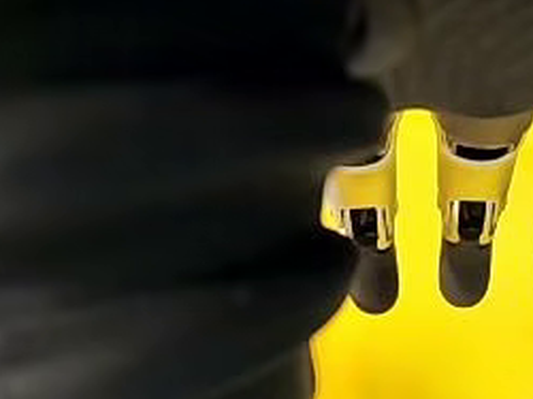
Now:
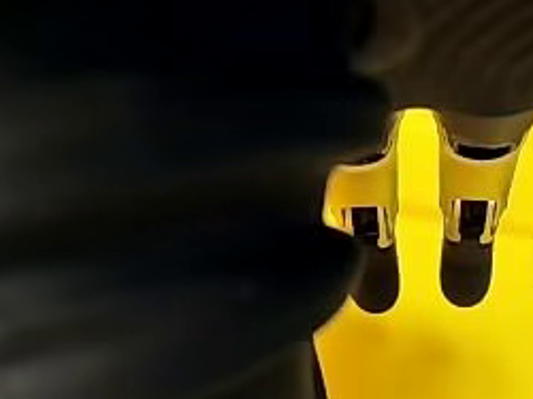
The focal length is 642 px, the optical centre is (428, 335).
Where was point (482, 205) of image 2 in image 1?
on the gripper
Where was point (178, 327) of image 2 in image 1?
on the gripper
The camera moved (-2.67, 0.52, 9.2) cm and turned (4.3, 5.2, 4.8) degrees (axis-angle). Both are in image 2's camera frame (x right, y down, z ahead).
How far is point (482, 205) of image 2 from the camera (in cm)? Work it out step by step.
Match in image 1: it moves with the camera, so can't triangulate
Estimated depth ≈ 14.7 cm
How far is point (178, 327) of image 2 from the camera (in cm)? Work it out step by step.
Match in image 1: it moves with the camera, so can't triangulate
Estimated depth ≈ 5.1 cm
